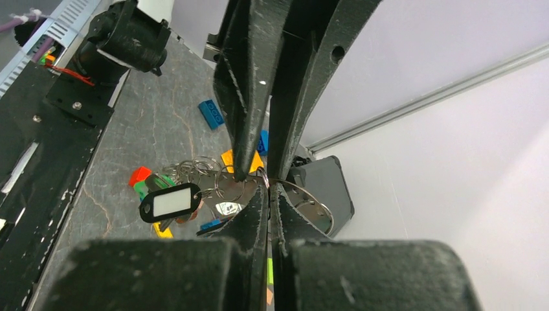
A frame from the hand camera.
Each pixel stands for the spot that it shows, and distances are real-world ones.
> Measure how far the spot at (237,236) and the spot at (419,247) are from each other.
The real-world distance between the spot at (237,236) and the spot at (419,247) is approximately 5.4 cm.
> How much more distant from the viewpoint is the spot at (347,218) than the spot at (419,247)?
Seen from the camera, the spot at (347,218) lies further off than the spot at (419,247) by about 80.4 cm.
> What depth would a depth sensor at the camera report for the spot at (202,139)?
From the lens, the spot at (202,139) is about 59.8 cm away.
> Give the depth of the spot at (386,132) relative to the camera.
The range from the camera to the spot at (386,132) is 96.2 cm.
